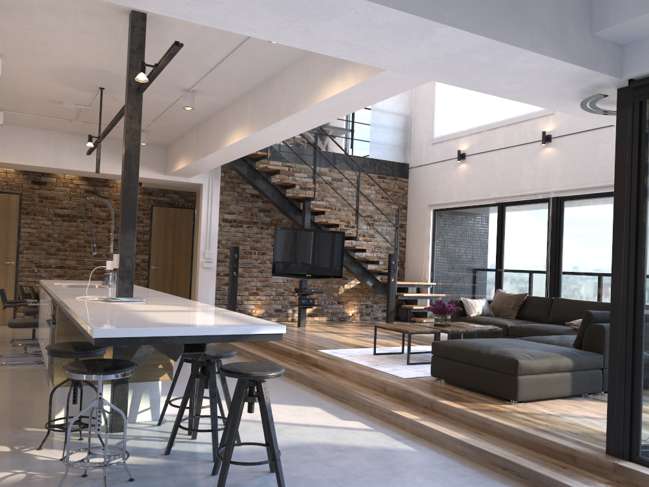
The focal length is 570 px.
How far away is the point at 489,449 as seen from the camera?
11.4 ft

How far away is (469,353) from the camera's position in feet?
15.3

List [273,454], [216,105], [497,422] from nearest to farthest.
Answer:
1. [273,454]
2. [497,422]
3. [216,105]

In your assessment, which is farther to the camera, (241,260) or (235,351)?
(241,260)

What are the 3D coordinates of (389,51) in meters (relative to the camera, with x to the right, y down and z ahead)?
(0.32, -0.94, 2.83)

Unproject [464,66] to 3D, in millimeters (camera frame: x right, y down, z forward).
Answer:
(729, -922, 2990)

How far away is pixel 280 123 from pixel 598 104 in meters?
2.61

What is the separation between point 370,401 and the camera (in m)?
4.60

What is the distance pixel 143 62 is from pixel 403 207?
7828 mm

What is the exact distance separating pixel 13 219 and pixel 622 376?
9046mm

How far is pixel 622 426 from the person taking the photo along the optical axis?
122 inches

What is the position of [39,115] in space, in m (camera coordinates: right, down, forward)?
(-3.49, -1.57, 7.05)

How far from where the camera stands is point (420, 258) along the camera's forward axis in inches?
409

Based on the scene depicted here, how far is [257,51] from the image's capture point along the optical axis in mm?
4597

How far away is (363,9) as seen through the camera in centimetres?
238

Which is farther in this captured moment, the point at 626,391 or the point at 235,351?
the point at 235,351

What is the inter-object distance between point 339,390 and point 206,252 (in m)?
4.52

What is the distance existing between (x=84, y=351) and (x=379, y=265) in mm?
7536

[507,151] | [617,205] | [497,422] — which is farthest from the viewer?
[507,151]

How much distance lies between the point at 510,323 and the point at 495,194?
2588 millimetres

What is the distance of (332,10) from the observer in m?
2.41

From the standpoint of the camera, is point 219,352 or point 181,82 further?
point 181,82

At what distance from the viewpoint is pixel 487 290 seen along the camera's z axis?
29.5 feet
